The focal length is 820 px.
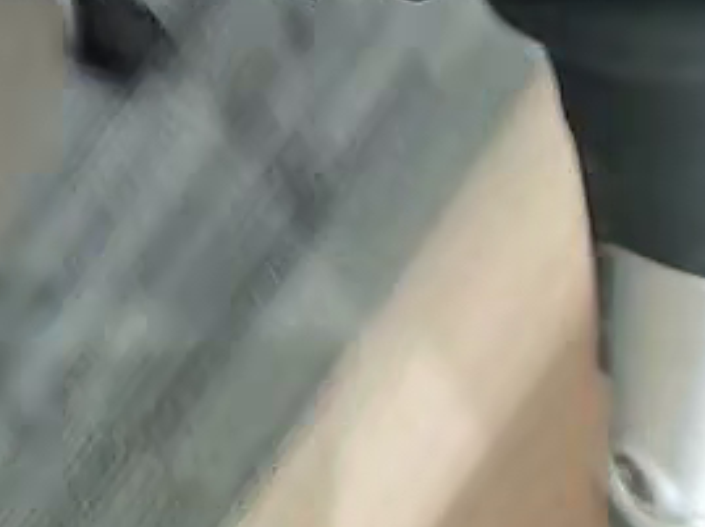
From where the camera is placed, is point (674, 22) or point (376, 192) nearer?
point (674, 22)

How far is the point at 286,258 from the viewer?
623 millimetres

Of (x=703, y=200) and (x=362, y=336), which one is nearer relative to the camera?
(x=703, y=200)

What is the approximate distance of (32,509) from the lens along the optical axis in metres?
0.608

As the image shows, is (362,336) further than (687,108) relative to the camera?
Yes

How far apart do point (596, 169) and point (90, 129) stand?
0.533 meters

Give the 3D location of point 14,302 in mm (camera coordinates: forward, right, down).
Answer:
(564, -240, 29)

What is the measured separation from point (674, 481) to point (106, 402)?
0.580m

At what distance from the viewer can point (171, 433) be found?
0.629 meters

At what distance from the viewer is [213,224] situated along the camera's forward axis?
0.597 meters

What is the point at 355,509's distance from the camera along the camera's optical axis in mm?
620

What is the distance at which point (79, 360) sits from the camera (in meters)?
0.591

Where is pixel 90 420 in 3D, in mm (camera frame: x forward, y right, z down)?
(605, -195, 117)

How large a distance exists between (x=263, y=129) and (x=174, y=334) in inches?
6.56

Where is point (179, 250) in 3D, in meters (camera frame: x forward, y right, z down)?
(0.594, -0.128, -0.009)

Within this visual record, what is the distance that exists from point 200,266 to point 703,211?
1.844 ft

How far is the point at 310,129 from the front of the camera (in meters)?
0.603

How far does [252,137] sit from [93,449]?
26.2cm

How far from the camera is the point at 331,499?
0.612 m

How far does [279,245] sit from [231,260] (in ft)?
0.124

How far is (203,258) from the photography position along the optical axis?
0.601 m
